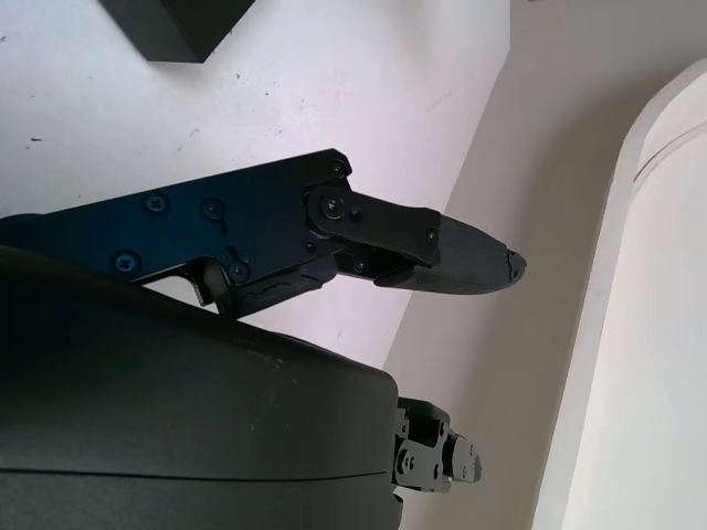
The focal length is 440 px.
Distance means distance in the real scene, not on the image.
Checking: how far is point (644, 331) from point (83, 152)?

Estimated: 102.8 cm.

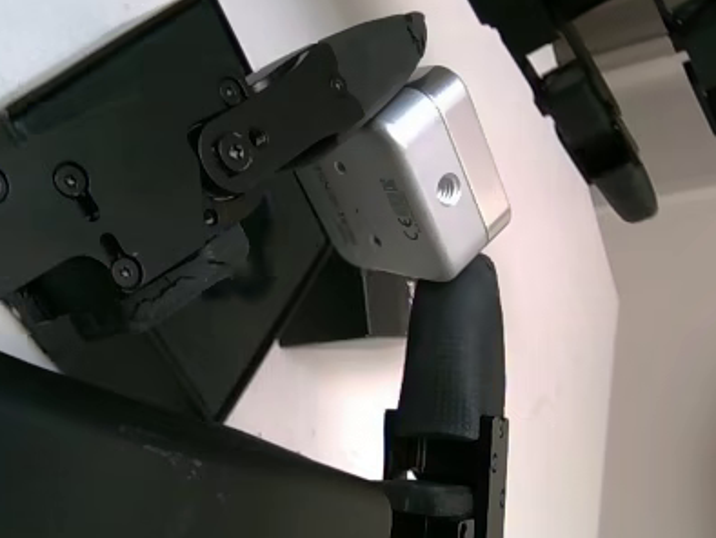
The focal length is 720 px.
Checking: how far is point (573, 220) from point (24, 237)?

Estimated: 78.1 cm.

